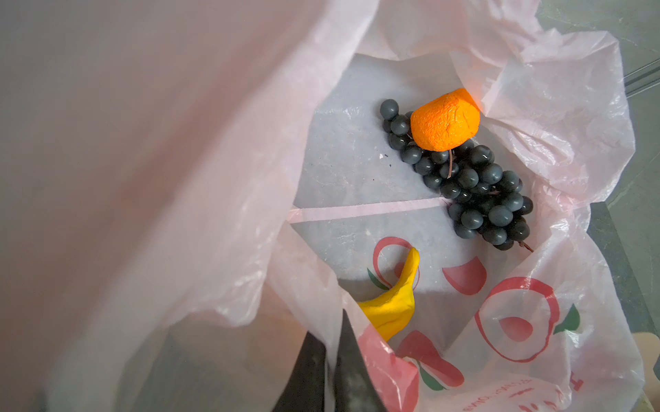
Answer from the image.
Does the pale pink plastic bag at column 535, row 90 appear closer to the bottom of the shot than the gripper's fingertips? no
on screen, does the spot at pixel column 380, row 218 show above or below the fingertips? above
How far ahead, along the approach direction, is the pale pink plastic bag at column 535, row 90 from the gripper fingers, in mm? 112
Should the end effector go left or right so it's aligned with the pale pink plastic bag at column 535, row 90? right
